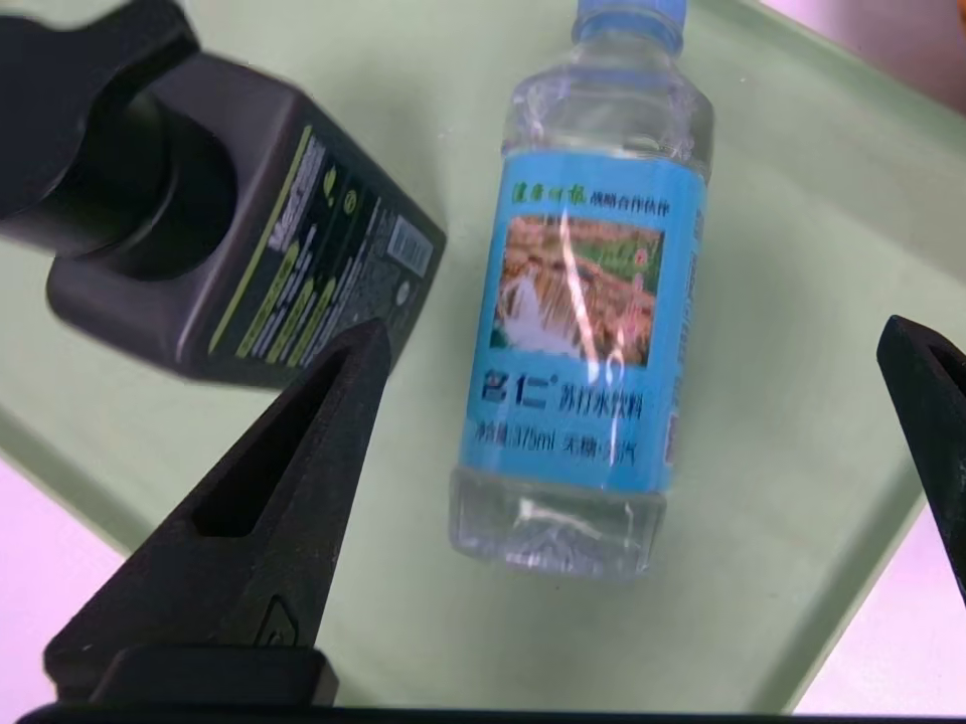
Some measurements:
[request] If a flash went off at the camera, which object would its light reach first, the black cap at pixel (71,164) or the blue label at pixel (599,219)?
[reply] the black cap
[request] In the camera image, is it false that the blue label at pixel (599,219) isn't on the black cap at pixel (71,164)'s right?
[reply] yes
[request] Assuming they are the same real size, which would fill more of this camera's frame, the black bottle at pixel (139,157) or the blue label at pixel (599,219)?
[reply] the black bottle
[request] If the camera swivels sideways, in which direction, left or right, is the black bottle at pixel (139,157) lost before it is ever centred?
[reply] right
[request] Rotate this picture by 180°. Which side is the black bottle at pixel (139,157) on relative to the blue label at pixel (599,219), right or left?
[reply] right
